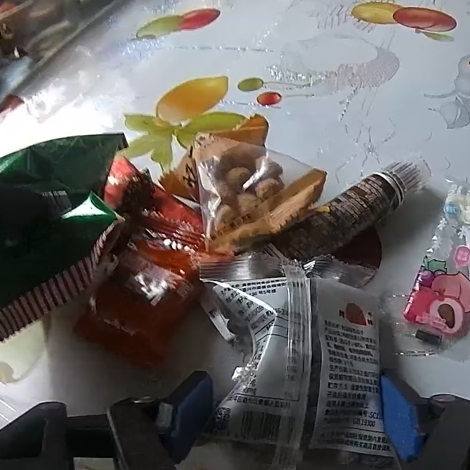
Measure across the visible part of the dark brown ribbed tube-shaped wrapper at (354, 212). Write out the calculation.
Physical span ≈ 2.1 cm
Opposite edges: (341, 193), (365, 228)
Span in pixels = sqrt((365 - 341)^2 + (228 - 193)^2) = 42 px
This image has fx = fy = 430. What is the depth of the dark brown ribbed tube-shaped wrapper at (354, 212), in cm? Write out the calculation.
Distance = focal length * physical span / span in pixels = 430 * 2.1 / 42 = 21.5 cm
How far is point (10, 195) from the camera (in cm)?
11.8
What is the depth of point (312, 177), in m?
0.190
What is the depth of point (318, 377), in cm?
12.9
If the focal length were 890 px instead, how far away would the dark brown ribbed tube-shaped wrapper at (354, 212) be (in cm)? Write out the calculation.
Distance = focal length * physical span / span in pixels = 890 * 2.1 / 42 = 44.5 cm
